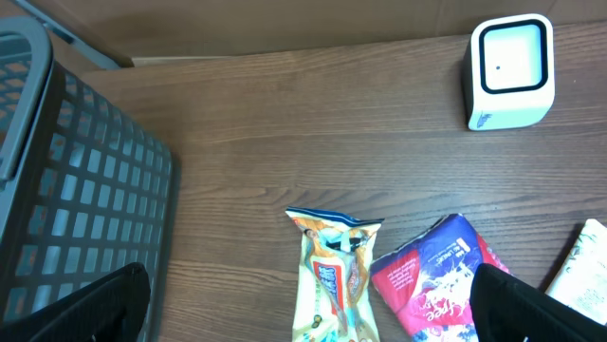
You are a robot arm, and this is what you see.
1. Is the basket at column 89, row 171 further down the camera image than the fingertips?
No.
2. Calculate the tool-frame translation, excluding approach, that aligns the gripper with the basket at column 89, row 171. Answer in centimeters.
Shift 24.0 cm left and 7.8 cm down.
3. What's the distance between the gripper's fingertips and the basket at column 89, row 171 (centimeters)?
34.5 cm in a straight line.
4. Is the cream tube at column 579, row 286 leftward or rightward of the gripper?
From what I can see, right.
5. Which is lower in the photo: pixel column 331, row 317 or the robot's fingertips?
In the photo, pixel column 331, row 317 appears lower than the robot's fingertips.
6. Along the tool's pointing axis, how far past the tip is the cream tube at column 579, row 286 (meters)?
Approx. 0.172 m.
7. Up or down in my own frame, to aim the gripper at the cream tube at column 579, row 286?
You'd move down.
